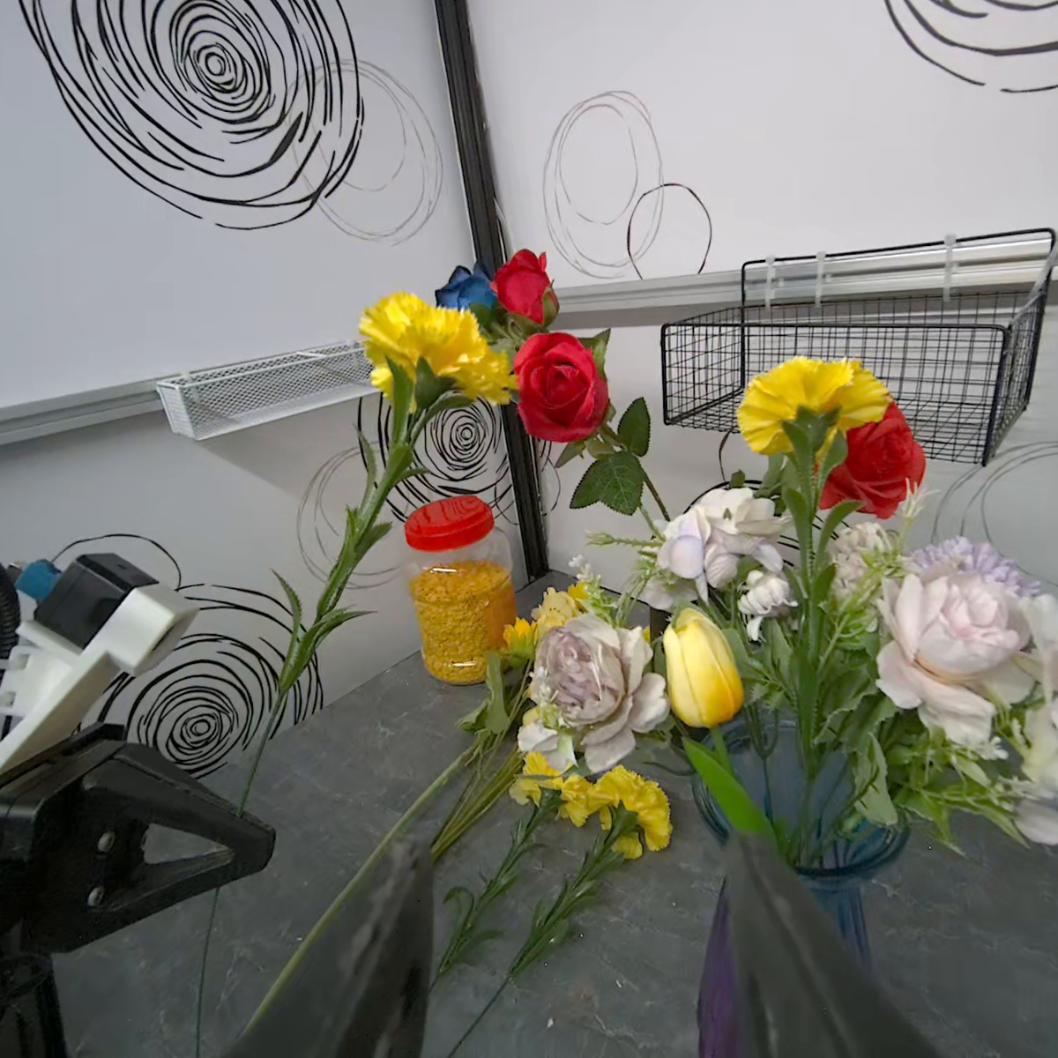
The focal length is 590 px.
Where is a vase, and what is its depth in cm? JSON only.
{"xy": [840, 865], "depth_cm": 26.0}
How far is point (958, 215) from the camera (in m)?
0.51
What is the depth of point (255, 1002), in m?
0.44
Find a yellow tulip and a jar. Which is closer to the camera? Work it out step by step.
Yellow tulip: pixel (705, 689), depth ≈ 24.7 cm
Jar: pixel (458, 567), depth ≈ 72.4 cm
Depths: 24.7 < 72.4
Closer: yellow tulip
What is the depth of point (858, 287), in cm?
55.0
